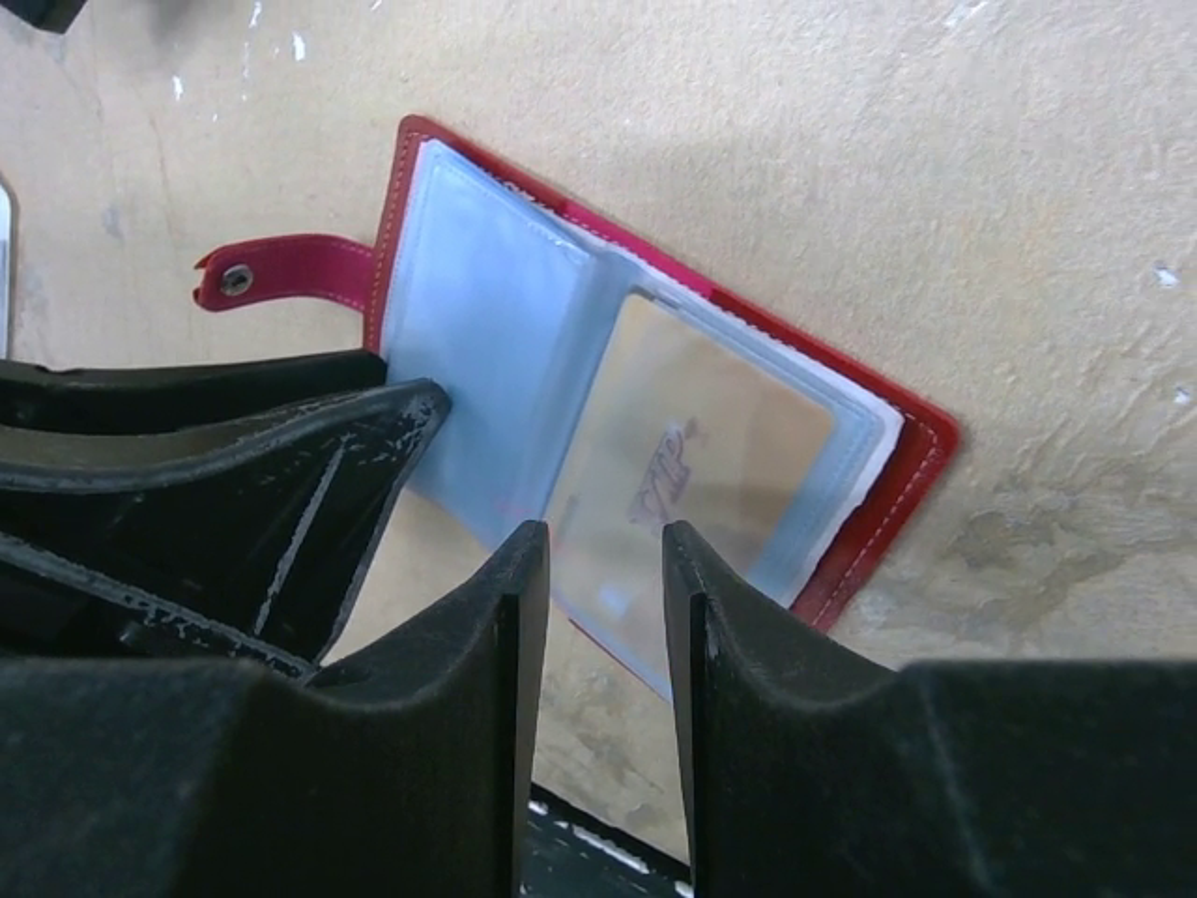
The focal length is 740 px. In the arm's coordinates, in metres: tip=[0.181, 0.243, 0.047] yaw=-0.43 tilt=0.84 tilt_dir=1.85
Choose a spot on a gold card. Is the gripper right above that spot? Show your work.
Gold card: pixel (692, 434)
Going straight down, the gripper lands at: (678, 497)
Error right in the image ~ 0.004 m
Error up in the image ~ 0.016 m
Image right, in the arm's axes = (cos(yaw), sin(yaw)) = (cos(-0.43), sin(-0.43)) = (0.909, -0.417)
Image up, in the arm's axes = (-sin(yaw), cos(yaw)) = (0.417, 0.909)
Move = error right * image right + error up * image up = 0.004 * (0.909, -0.417) + 0.016 * (0.417, 0.909) = (0.010, 0.013) m
Target = tip + move = (0.181, 0.243) + (0.010, 0.013) = (0.191, 0.256) m
Distance to move = sqrt(0.010**2 + 0.013**2) = 0.016 m
Lined up (within 0.02 m)? 0.016 < 0.02, so yes
